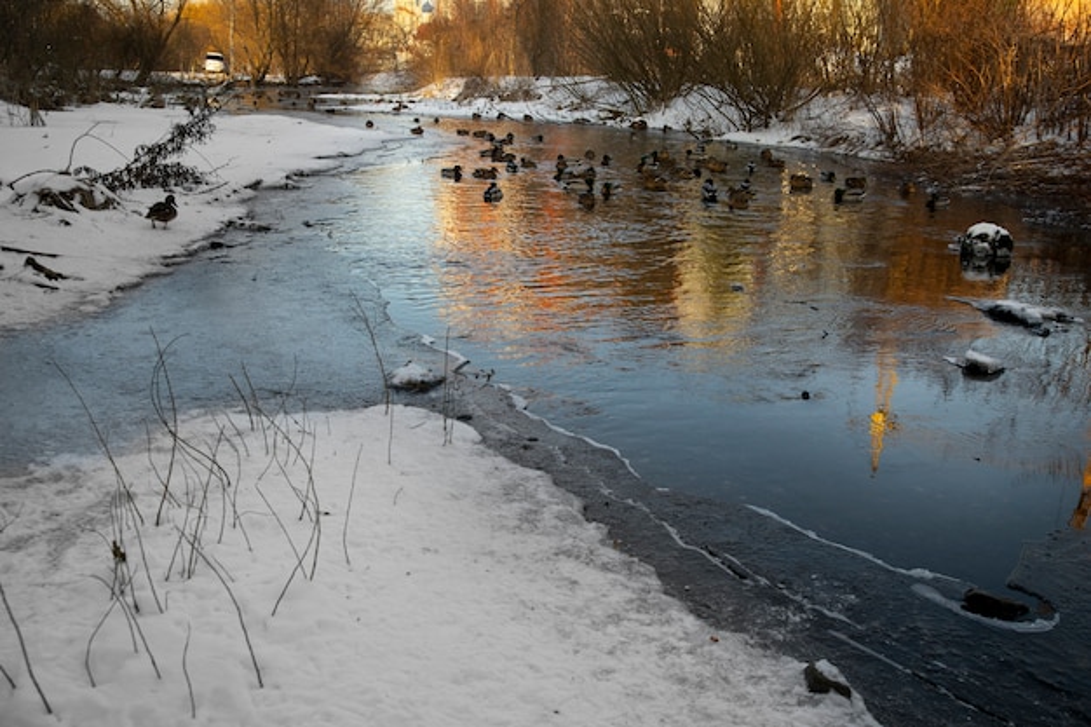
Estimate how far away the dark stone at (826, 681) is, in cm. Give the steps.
Opposite edges: (803, 678), (850, 686)
Physical size: about 16.6 cm
Apparent size = sqrt((850 - 803)^2 + (686 - 678)^2) = 48 px
Focal length: about 870 px
Depth = focal length * physical size / apparent size = 870 * 16.6 / 48 = 300.9 cm
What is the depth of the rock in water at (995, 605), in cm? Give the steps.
Opposite edges: (962, 598), (1027, 616)
Physical size: about 28.7 cm
Apparent size = sqrt((1027 - 962)^2 + (616 - 598)^2) = 67 px
Depth = focal length * physical size / apparent size = 870 * 28.7 / 67 = 372.7 cm
